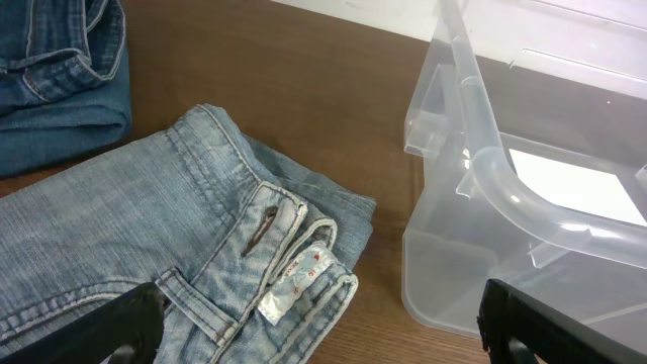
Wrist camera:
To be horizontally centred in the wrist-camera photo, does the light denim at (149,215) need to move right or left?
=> right
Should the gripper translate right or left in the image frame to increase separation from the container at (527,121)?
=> left
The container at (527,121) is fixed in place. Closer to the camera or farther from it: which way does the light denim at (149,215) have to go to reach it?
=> farther
